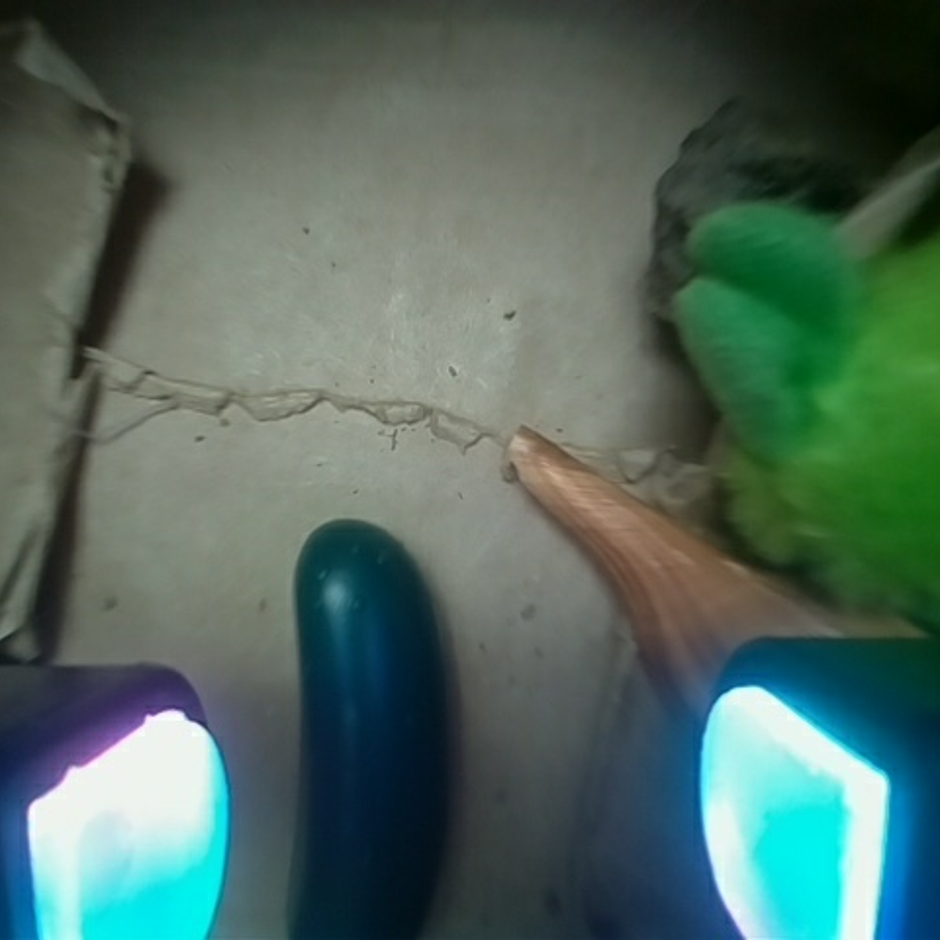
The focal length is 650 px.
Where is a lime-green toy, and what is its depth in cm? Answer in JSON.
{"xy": [895, 392], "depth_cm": 6.8}
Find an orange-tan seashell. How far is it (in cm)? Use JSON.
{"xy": [696, 602], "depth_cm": 9.5}
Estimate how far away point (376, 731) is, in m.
0.09
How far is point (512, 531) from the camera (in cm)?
11.3
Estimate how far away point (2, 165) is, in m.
0.11
